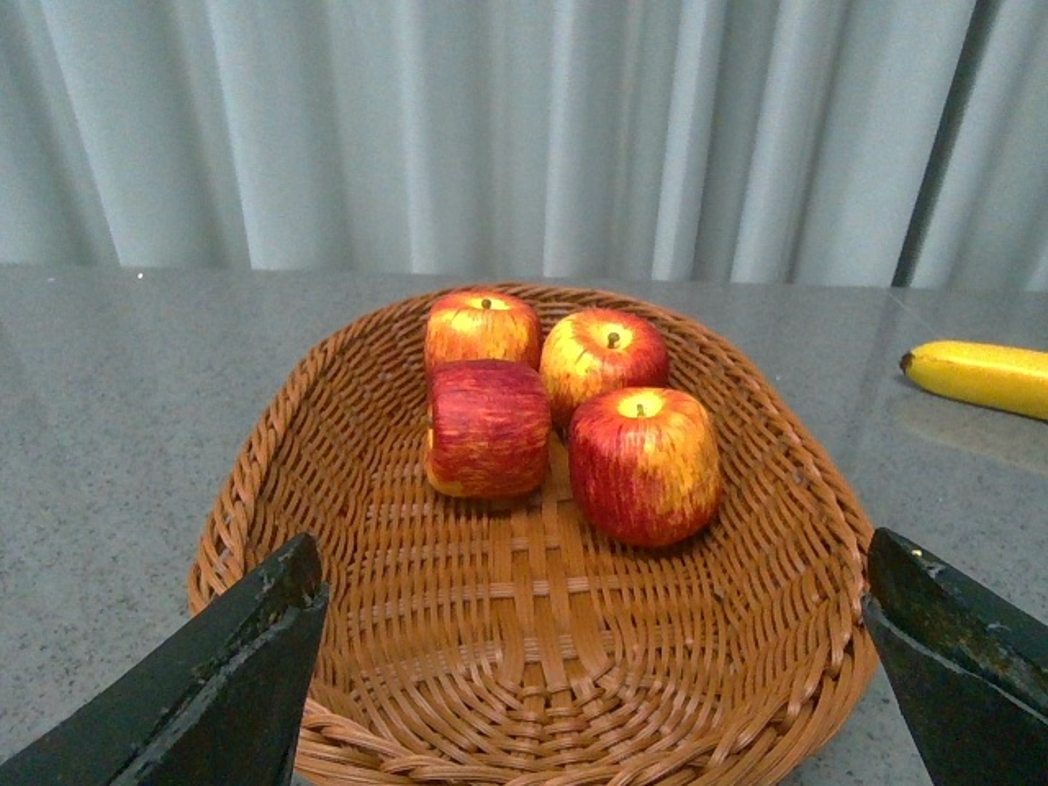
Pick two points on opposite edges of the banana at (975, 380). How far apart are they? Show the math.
Physical size ≈ 4.0 cm
Edge pixels: (971, 401), (983, 344)
Apparent size = √((983 − 971)² + (401 − 344)²) = 58 px
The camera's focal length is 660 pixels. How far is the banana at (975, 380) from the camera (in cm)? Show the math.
Distance from the camera = focal length × physical size ÷ apparent size = 660 × 4.0 ÷ 58 = 45.5 cm
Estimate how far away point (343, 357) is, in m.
0.360
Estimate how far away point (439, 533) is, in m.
0.306
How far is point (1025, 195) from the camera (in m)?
0.627
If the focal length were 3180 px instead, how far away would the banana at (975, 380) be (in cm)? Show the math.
Distance from the camera = focal length × physical size ÷ apparent size = 3180 × 4.0 ÷ 58 = 219.3 cm
